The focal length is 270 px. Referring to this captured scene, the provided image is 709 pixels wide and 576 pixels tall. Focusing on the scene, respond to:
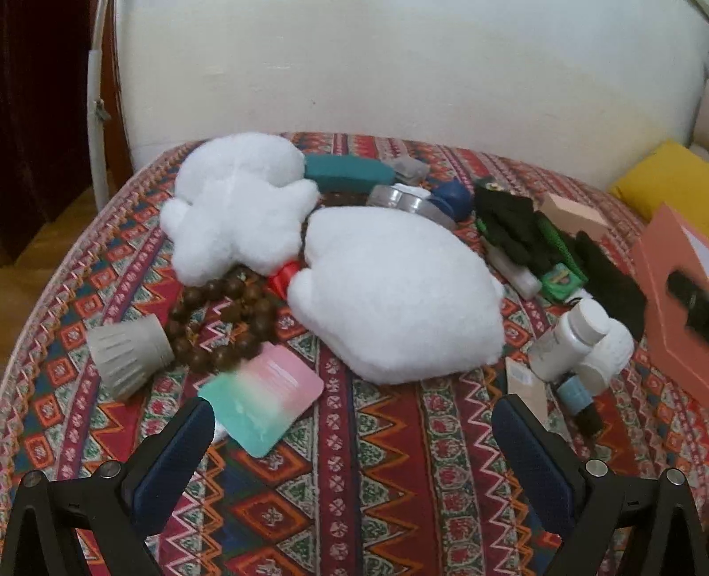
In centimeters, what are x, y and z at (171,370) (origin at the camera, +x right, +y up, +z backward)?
(-15.6, -6.8, -19.0)

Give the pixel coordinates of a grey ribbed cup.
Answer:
[127, 355]

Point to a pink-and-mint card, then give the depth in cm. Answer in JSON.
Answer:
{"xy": [265, 398], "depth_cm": 18.2}

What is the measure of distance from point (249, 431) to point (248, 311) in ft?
0.327

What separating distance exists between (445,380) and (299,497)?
141mm

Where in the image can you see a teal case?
(350, 173)

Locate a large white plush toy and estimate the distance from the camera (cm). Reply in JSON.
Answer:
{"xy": [337, 266], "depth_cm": 16.9}

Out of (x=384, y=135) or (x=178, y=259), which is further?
(x=384, y=135)

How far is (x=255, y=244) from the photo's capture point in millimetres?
229

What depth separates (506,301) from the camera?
0.267 meters

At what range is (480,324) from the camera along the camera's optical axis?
157mm

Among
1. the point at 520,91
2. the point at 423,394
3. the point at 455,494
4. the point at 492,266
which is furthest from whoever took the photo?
the point at 520,91

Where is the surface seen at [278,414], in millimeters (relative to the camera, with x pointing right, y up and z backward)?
(-55, -88, -176)

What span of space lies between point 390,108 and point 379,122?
0.136 ft

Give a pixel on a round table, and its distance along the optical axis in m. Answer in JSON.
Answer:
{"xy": [368, 478], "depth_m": 0.155}

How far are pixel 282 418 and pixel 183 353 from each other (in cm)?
9.6

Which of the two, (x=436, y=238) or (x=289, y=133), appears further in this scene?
(x=289, y=133)

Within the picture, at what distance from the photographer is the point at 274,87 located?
1.575 ft

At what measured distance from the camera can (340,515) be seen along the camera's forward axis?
136mm

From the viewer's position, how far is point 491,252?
0.291m

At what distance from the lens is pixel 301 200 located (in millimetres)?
259

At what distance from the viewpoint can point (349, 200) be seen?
0.336 metres
